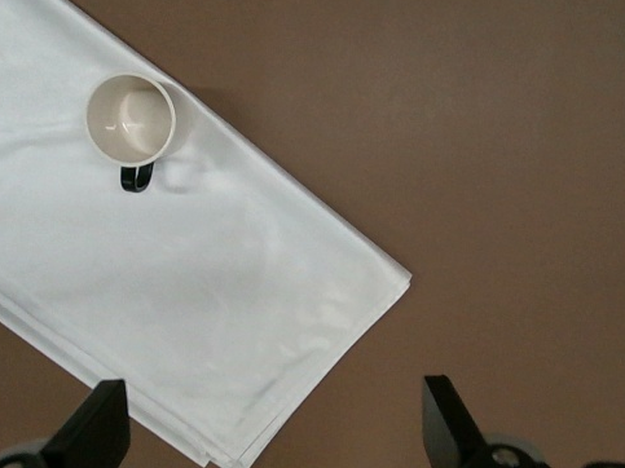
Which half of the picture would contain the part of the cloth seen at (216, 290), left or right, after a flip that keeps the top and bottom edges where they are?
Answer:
right
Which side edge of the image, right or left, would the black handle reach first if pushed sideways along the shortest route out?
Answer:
left
